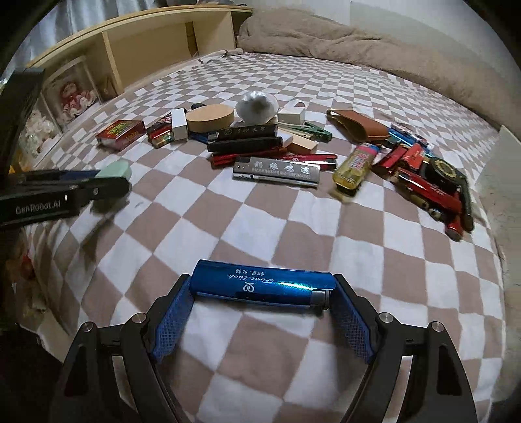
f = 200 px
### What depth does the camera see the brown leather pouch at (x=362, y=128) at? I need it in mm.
That's 196 millimetres.

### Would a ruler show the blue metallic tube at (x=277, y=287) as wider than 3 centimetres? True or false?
false

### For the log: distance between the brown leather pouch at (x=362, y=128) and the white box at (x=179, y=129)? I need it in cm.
Roughly 21.8 centimetres.

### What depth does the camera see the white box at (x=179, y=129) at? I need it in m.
It's 0.211 metres away.

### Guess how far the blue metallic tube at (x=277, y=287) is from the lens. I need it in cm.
10.1 centimetres from the camera.

